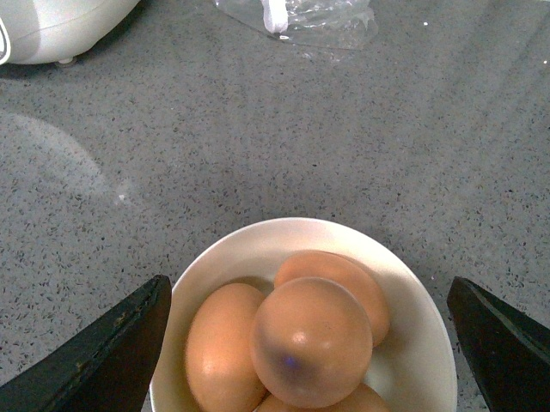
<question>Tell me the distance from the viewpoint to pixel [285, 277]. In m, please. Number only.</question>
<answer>0.160</answer>
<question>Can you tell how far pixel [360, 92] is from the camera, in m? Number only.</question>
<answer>0.294</answer>
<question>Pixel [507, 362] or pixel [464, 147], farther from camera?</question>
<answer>pixel [464, 147]</answer>
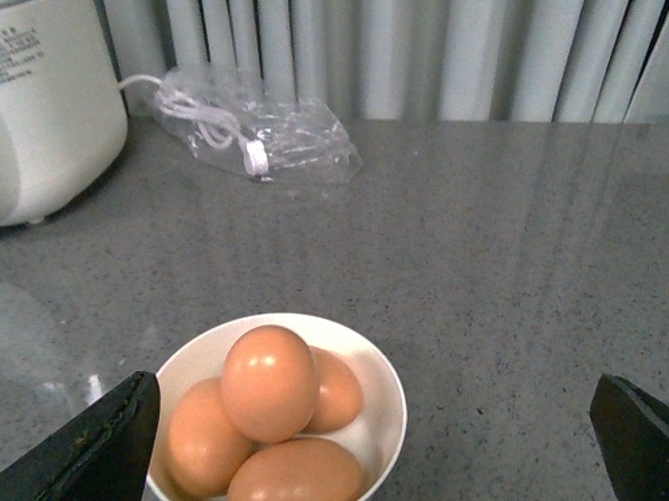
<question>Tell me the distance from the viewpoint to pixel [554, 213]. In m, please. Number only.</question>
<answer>0.455</answer>
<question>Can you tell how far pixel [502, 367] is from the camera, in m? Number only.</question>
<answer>0.315</answer>
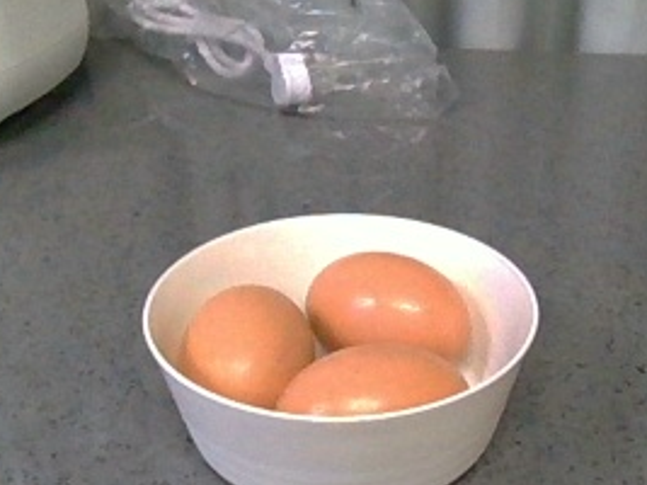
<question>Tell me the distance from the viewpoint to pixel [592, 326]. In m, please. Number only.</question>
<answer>0.368</answer>
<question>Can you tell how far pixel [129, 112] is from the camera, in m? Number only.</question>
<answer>0.592</answer>
